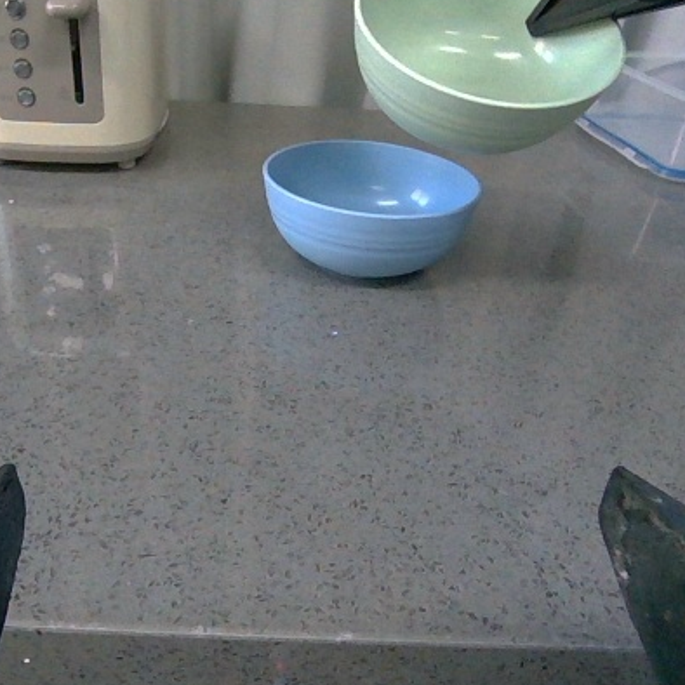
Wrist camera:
> If I wanted my jaws lined up with the blue bowl at pixel (405,188), how far would I slide sideways? Roughly is fine.
The lateral offset of the blue bowl at pixel (405,188) from the gripper fingertips is 11 cm to the right.
> If I wanted my jaws lined up with the green bowl at pixel (452,65), how far would I slide sideways? Roughly is fine.
The lateral offset of the green bowl at pixel (452,65) from the gripper fingertips is 12 cm to the right.
> At what distance from the camera does the blue bowl at pixel (405,188) appear? Roughly is fine.
The camera is separated from the blue bowl at pixel (405,188) by 48 cm.
